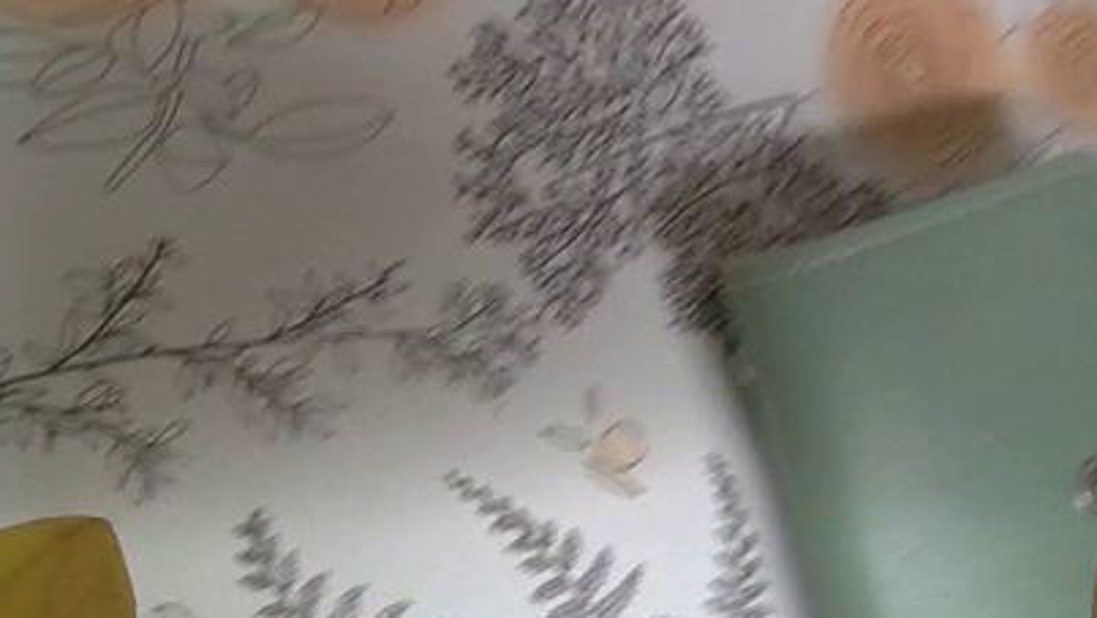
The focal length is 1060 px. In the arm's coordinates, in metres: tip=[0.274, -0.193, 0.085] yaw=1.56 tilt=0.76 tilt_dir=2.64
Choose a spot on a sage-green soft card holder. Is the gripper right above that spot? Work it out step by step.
Sage-green soft card holder: at (970, 387)
Where the gripper would land: (455, 489)
Gap right in the picture ≈ 0.076 m
Gap up in the picture ≈ 0.014 m
Picture right, in the arm's axes = (cos(yaw), sin(yaw)) = (cos(1.56), sin(1.56)) = (0.011, 1.000)
Picture up, in the arm's axes = (-sin(yaw), cos(yaw)) = (-1.000, 0.011)
Move = gap right × picture right + gap up × picture up = 0.076 × (0.011, 1.000) + 0.014 × (-1.000, 0.011) = (-0.013, 0.076) m
Goal = tip + move = (0.274, -0.193) + (-0.013, 0.076) = (0.261, -0.117) m
Length of the move = √((-0.013)² + 0.076²) = 0.077 m
Lined up (within 0.02 m)? 0.077 ≥ 0.02, so no
